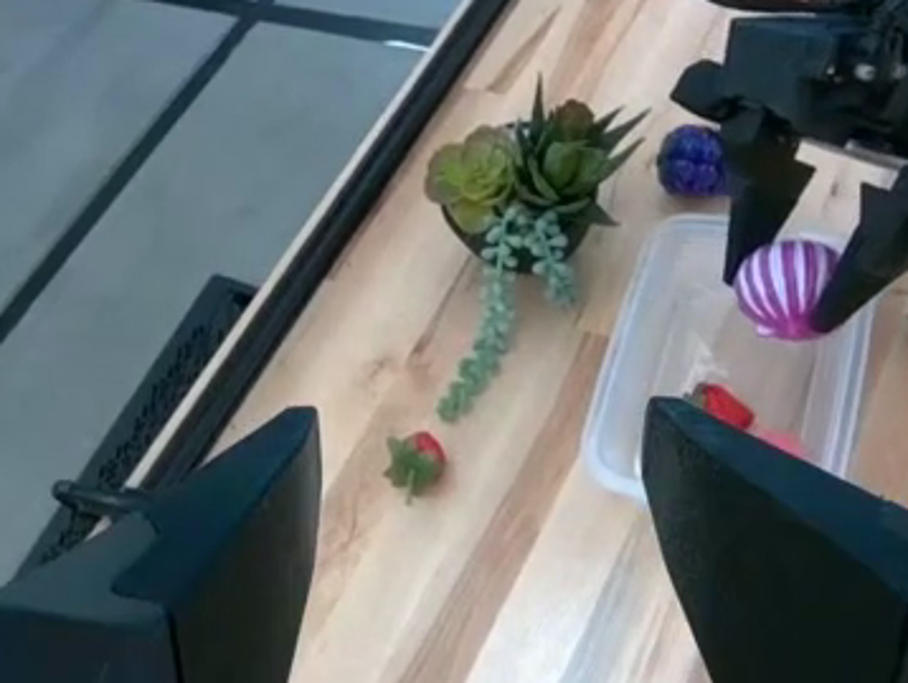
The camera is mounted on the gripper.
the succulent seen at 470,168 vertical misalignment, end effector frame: Down by 46mm
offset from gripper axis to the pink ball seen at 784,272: Right by 171mm; down by 67mm
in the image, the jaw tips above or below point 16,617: Above
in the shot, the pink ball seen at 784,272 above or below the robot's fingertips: Above
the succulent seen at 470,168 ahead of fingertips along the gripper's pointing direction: 415mm
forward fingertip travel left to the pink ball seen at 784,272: 274mm
